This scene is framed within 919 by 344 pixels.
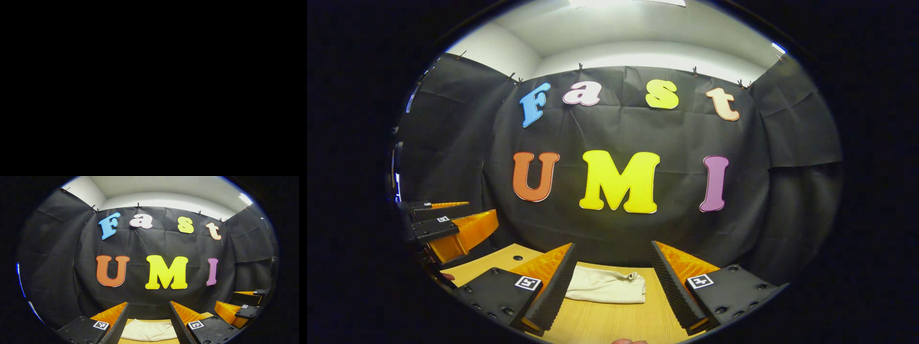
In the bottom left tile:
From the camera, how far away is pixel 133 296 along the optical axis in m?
0.60

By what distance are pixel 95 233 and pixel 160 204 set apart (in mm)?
786

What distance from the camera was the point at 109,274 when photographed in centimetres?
63.7

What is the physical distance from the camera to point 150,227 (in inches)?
29.22

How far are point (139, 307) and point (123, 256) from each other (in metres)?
0.48

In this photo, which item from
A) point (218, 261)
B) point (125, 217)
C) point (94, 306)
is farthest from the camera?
point (125, 217)

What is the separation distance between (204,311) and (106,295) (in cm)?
92.6

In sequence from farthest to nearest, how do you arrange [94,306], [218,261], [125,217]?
[125,217] → [218,261] → [94,306]

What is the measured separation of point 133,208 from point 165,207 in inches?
13.83

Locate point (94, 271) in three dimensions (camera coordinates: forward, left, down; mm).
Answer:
(629, 471, 103)

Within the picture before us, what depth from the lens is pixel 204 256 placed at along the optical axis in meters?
0.66

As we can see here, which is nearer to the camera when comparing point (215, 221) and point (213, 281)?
point (213, 281)

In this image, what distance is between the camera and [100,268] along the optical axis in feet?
2.10

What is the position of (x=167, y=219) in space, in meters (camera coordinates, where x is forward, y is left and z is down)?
(0.771, -0.177, -0.471)

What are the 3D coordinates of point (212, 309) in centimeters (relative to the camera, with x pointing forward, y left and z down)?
(57.8, -66.5, 57.1)

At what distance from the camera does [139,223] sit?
741mm

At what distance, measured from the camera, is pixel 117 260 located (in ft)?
2.17

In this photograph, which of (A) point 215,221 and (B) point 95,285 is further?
(A) point 215,221

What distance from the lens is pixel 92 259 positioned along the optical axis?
645 millimetres

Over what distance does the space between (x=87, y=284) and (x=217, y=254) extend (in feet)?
4.03

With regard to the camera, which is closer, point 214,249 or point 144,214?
point 214,249

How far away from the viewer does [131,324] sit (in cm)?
46.2

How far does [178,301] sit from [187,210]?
44.13 inches
